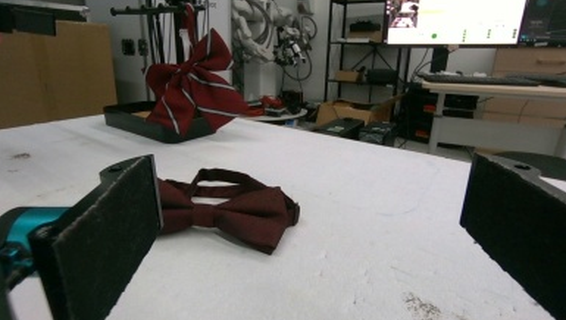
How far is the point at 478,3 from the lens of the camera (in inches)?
57.99

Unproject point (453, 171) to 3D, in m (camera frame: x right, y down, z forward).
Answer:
(0.204, 0.013, 0.385)

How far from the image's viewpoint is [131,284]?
191 millimetres

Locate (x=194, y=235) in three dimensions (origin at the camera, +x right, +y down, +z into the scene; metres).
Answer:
(-0.067, 0.057, 0.242)

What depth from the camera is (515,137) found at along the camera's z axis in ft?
5.466

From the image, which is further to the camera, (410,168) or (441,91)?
(441,91)

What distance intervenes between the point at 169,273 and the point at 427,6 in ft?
5.768

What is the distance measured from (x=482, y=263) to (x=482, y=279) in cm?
1.9

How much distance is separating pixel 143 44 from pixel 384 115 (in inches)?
77.54

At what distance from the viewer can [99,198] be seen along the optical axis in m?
0.065

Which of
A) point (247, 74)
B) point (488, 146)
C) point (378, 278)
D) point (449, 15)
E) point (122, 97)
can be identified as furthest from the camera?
point (247, 74)

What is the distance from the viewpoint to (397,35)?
163.9cm

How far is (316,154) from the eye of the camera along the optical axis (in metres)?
0.427

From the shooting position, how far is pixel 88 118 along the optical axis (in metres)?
0.589

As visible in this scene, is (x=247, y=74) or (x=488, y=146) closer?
(x=488, y=146)

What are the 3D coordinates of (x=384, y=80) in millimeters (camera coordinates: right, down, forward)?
(946, -750, 2985)

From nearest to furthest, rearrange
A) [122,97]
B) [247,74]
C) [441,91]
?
1. [441,91]
2. [122,97]
3. [247,74]

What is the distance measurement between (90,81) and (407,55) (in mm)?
2636

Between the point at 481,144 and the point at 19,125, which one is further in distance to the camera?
the point at 481,144

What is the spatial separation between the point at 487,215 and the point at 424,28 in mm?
1776

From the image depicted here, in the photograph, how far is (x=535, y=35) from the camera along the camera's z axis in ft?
4.848

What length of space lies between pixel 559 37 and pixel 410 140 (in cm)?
147.1

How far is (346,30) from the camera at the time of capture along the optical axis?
130.17 inches
